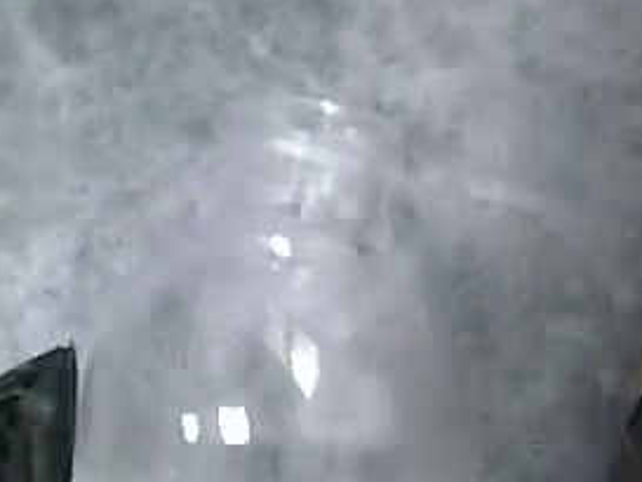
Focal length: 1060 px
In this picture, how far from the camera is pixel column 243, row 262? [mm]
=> 134 millimeters
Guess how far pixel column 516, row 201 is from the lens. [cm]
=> 13.9 centimeters
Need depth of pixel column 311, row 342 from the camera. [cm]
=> 14.0 centimeters
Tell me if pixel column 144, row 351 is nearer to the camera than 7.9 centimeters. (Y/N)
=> N
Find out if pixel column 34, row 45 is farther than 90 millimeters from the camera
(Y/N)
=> Y
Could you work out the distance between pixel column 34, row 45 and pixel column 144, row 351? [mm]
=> 42 millimeters
